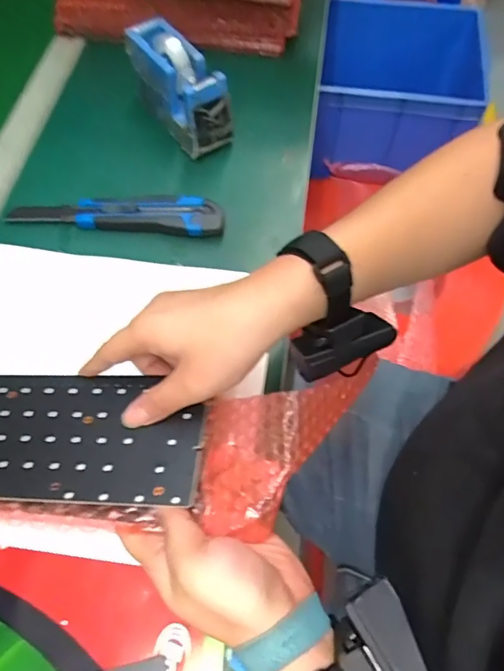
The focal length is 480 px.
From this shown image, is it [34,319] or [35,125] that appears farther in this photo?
[35,125]

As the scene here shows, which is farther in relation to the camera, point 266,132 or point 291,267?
point 266,132

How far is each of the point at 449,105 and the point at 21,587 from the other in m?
1.239

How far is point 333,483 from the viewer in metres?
0.506

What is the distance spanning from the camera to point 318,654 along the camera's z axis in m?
0.263

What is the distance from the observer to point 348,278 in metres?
0.318

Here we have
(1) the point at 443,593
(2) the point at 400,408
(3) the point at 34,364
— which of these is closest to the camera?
(1) the point at 443,593

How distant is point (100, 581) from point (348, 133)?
120.9 centimetres

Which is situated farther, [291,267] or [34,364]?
[34,364]

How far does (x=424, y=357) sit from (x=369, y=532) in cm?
70.6

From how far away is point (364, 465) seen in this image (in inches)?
18.98

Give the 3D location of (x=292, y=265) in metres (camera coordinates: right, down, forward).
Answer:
(0.027, -0.047, 0.320)

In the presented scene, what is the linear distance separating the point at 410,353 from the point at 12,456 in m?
0.924

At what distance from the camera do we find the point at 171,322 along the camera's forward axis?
30.6 centimetres

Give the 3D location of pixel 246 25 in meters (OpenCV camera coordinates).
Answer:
(-0.007, -0.373, 0.581)

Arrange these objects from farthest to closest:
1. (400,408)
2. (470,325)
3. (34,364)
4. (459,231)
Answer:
(470,325), (400,408), (34,364), (459,231)

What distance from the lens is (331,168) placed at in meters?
1.343

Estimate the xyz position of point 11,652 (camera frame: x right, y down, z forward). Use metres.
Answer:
(-0.153, 0.202, 0.309)

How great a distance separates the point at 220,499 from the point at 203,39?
560 millimetres

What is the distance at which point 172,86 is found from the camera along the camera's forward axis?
48.4cm

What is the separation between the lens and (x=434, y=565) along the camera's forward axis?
32.0 centimetres

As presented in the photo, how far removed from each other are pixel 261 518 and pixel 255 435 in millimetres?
52

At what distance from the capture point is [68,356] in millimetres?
445
